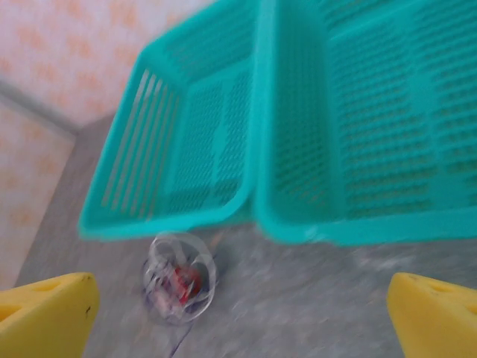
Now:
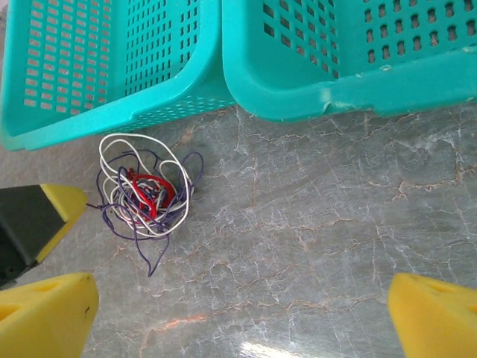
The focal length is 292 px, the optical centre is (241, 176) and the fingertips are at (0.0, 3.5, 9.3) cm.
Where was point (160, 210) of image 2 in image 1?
[188, 299]
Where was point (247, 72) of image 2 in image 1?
[267, 211]
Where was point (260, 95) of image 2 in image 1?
[273, 227]
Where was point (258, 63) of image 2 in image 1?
[273, 206]
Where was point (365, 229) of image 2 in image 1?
[348, 328]
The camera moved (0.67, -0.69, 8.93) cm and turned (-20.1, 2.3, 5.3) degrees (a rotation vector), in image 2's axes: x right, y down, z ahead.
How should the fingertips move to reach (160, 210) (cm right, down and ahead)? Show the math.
Match in image 1: (188, 299)
Lens distortion: small
With the camera's turn undone = (188, 299) rotated by (20.1, -2.3, -5.3) degrees = (187, 195)
Disparity in x = 187 - 160 = 27 px
Pixels from centre = 187 - 241 = -54 px
Depth = (focal length · move right - pixels from centre · move ahead) / disparity = (292 · 0.67 - (-54) · 8.93) / 27 = (195.64 - (-482.22)) / 27 = 677.86 / 27 = 25.1 cm
Right of the camera = (x - centre x) · depth / focal length = (160 - 241) · 25.1 / 292 = -7.0 cm
Down from the camera = (y - centre y) · depth / focal length = (210 - 176) · 25.1 / 292 = 2.9 cm
From the fingertips = (right, down, depth) - fingertips = (-7.0, 2.9, 25.1) - (0.0, 3.5, 9.3) = (-7.0, -0.6, 15.8) cm
Is that point where the fingertips would close? no
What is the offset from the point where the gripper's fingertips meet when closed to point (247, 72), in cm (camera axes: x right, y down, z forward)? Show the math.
Match in image 1: (267, 211)
Lens distortion: small
With the camera's turn undone = (267, 211) rotated by (20.1, -2.3, -5.3) degrees = (254, 105)
Disparity in y = 105 - 72 = 33 px
Pixels from centre = 105 - 176 = -71 px
Depth = (focal length · move down - pixels from centre · move ahead) / disparity = (292 · (-0.69) - (-71) · 8.93) / 33 = (-201.48 - (-634.03)) / 33 = 432.55 / 33 = 13.1 cm
Right of the camera = (x - centre x) · depth / focal length = (247 - 241) · 13.1 / 292 = 0.3 cm
Down from the camera = (y - centre y) · depth / focal length = (72 - 176) · 13.1 / 292 = -4.7 cm
From the fingertips = (right, down, depth) - fingertips = (0.3, -4.7, 13.1) - (0.0, 3.5, 9.3) = (0.3, -8.2, 3.8) cm
Is that point where the fingertips would close? no
